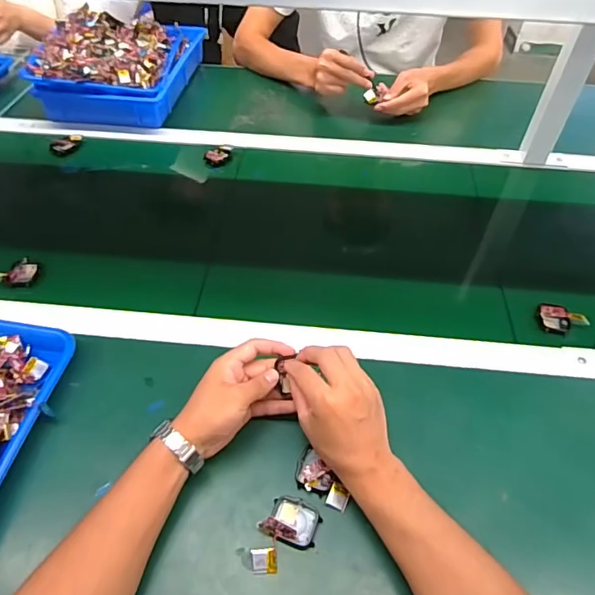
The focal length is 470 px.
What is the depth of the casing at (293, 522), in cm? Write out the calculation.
Endpoints: (258, 521), (313, 545)
Actual size ~ 5.6 cm
Size in pixels = sqrt((313 - 258)**2 + (545 - 521)**2) = 60 px
Depth = focal length * actual size / size in pixels = 470 * 5.6 / 60 = 43.9 cm
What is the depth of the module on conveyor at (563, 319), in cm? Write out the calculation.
Endpoints: (536, 316), (589, 325)
Actual size ~ 7.0 cm
Size in pixels = sqrt((589 - 536)**2 + (325 - 316)**2) = 54 px
Depth = focal length * actual size / size in pixels = 470 * 7.0 / 54 = 60.9 cm
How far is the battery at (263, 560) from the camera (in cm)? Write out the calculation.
Endpoints: (251, 560), (277, 560)
Actual size ~ 2.4 cm
Size in pixels = 277 - 251 = 26 px
Depth = focal length * actual size / size in pixels = 470 * 2.4 / 26 = 43.4 cm
